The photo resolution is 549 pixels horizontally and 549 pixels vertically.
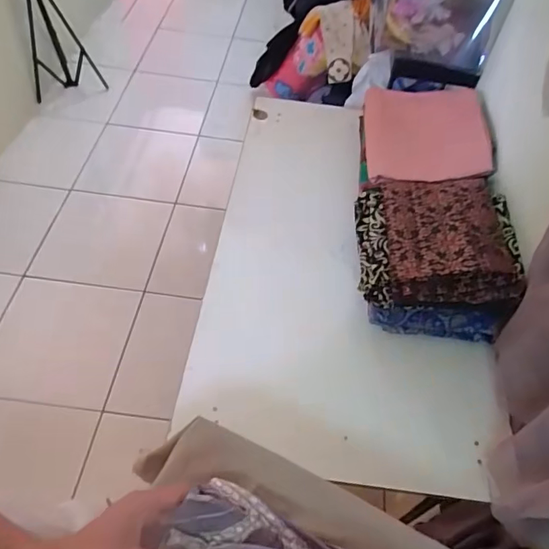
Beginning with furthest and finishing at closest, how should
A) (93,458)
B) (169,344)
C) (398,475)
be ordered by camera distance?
1. (169,344)
2. (93,458)
3. (398,475)

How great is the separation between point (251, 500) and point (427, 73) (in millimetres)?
897

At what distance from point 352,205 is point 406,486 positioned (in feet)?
1.505

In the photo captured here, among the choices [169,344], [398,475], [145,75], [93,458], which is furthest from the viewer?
[145,75]

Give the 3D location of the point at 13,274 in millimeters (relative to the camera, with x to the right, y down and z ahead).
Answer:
(-851, -4, 1647)

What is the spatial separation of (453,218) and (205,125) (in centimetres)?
150.7

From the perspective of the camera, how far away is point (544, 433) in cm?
54.1

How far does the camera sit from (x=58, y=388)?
4.859 ft

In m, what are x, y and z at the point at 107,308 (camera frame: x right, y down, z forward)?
(-0.544, 0.109, 1.632)

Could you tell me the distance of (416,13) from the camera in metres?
0.945

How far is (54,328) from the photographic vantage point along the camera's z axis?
159.1 cm

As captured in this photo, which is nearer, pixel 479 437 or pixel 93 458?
pixel 479 437

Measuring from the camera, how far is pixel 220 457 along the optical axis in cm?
55.7

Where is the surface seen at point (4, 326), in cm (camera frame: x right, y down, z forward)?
(-83.9, 16.0, 158.0)

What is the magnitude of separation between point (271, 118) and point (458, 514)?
84.5 cm

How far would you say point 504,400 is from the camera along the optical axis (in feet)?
2.302

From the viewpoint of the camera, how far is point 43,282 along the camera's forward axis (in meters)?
1.658

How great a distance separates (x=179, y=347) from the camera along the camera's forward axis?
152.2cm

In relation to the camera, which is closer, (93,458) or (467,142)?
(467,142)

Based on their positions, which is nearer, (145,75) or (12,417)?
(12,417)

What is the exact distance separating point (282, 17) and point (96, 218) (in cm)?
128.5

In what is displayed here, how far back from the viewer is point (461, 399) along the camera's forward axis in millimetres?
728

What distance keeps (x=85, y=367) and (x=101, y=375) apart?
57mm
